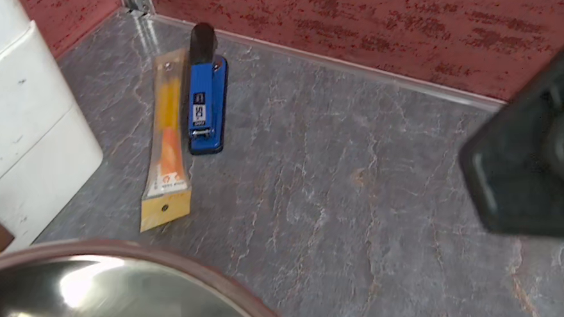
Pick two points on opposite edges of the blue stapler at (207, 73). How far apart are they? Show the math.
Physical span ≈ 15.0 cm
Endpoints: (205, 153), (209, 24)
Span in pixels = √((209 - 205)² + (153 - 24)²) = 129 px
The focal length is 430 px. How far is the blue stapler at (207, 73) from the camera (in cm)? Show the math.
Depth = focal length · physical span / span in pixels = 430 · 15.0 / 129 = 50.0 cm
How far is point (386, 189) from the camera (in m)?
0.421
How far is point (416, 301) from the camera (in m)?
0.351
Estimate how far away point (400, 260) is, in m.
0.374
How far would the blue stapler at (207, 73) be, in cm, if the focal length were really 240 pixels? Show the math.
Depth = focal length · physical span / span in pixels = 240 · 15.0 / 129 = 27.9 cm
